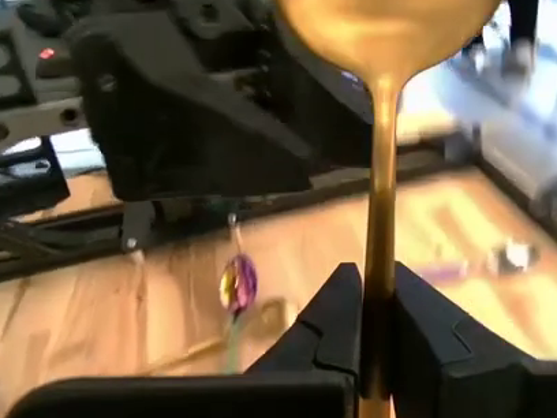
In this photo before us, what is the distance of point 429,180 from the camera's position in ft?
1.784

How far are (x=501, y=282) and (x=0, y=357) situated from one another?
1.515 feet

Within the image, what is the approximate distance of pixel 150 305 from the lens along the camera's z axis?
444mm

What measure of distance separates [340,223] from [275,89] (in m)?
0.357

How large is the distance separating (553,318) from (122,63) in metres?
0.395

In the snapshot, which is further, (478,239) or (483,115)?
(483,115)

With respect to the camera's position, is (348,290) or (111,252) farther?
(111,252)

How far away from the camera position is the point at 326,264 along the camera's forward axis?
17.98 inches

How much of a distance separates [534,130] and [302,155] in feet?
8.636

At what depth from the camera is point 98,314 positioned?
0.444 metres

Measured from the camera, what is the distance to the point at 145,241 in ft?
1.609

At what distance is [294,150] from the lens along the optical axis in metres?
0.103

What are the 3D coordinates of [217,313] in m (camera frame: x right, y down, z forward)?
(-0.055, 0.098, 0.425)

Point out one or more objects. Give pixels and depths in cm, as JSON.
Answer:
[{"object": "shiny gold metal spoon", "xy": [381, 15], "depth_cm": 9.3}]

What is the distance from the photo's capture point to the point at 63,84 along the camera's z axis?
0.484ft

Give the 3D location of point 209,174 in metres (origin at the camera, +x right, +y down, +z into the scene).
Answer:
(-0.019, -0.010, 0.131)

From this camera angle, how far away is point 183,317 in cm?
42.6

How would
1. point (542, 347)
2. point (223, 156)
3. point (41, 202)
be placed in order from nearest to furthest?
point (223, 156) < point (41, 202) < point (542, 347)
